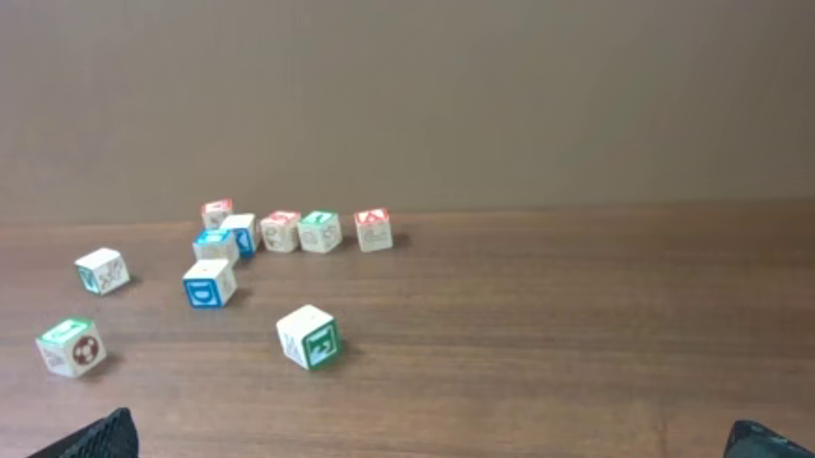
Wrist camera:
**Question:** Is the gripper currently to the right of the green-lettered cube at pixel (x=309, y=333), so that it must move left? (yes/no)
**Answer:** yes

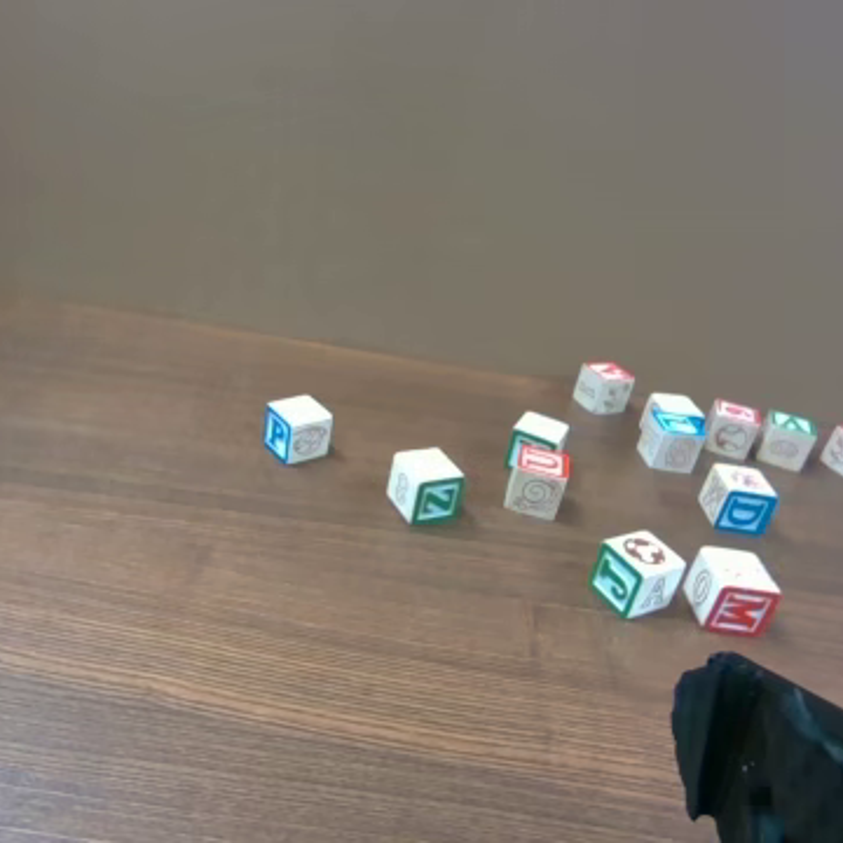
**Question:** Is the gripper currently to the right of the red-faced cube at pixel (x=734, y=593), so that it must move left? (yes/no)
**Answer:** no

